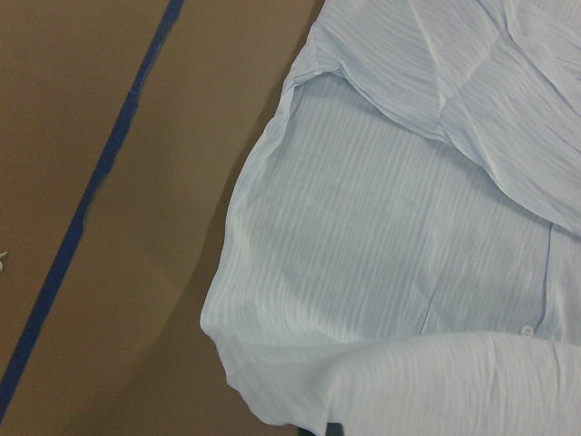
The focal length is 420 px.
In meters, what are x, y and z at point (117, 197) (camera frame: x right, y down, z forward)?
(-0.117, -0.015, 0.285)

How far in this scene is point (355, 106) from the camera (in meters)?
0.325

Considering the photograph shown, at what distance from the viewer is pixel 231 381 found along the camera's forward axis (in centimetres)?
23.1

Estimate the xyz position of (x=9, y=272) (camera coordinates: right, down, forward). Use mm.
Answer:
(-179, 33, 268)

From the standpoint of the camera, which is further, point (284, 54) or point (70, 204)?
point (284, 54)

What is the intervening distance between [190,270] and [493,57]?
0.991 ft

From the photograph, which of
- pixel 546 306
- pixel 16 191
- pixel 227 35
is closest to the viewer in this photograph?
pixel 16 191

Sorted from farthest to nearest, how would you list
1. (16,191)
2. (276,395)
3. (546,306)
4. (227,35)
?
(546,306) → (227,35) → (16,191) → (276,395)

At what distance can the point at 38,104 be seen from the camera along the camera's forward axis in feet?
0.911

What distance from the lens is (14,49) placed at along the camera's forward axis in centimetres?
27.6

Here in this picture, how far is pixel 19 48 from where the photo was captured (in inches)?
10.91

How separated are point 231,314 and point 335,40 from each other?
21.6 cm

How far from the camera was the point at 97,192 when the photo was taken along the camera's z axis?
0.928ft

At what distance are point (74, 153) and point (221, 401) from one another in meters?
0.195

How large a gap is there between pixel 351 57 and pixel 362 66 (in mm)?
11

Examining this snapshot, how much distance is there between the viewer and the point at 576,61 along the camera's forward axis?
0.375 m

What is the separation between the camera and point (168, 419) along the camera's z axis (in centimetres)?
28.4

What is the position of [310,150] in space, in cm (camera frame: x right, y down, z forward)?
(1.4, -5.2, 31.5)

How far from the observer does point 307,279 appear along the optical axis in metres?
0.309

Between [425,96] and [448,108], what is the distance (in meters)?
0.022

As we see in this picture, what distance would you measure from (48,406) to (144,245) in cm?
11.7

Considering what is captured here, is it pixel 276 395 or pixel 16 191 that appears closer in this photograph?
pixel 276 395

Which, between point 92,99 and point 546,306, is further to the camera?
point 546,306
